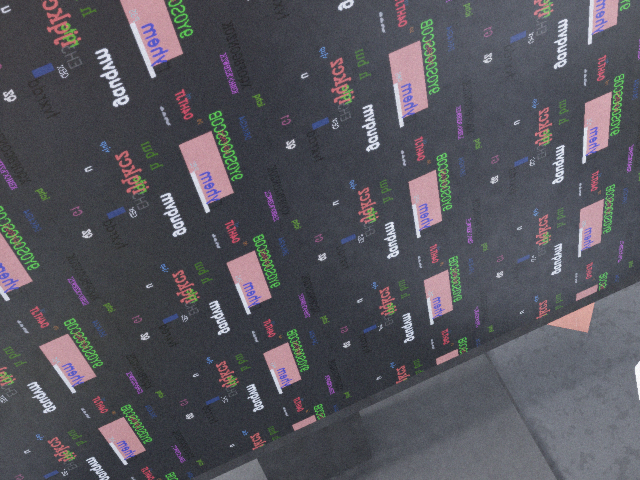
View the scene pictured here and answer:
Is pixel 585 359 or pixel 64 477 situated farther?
pixel 585 359

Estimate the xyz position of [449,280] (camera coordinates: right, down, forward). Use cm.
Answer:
(5.5, 1.7, 54.8)

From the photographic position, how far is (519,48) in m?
0.442

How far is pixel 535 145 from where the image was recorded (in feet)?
1.618

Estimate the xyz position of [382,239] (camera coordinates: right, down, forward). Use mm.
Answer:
(24, 0, 501)

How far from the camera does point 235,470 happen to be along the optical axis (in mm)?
694

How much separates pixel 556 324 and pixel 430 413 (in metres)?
0.091

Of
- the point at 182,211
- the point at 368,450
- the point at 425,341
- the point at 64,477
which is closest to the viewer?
the point at 182,211

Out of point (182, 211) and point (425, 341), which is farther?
point (425, 341)

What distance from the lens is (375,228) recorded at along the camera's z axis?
0.493 metres

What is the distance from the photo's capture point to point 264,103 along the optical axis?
410mm

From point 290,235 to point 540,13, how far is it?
0.394 ft

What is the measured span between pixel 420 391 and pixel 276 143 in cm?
30.5

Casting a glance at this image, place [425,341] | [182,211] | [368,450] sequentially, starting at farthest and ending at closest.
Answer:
[368,450] > [425,341] > [182,211]

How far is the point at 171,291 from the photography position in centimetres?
47.0

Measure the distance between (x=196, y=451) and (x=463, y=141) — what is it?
199 millimetres

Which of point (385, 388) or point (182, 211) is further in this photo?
point (385, 388)

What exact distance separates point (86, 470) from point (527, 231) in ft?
0.697

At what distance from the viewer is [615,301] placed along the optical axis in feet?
2.378

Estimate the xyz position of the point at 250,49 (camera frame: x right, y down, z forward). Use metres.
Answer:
(-0.021, -0.057, 0.388)

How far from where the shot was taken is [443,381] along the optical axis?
703mm

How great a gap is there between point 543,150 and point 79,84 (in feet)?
0.662

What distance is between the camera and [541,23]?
0.436 m
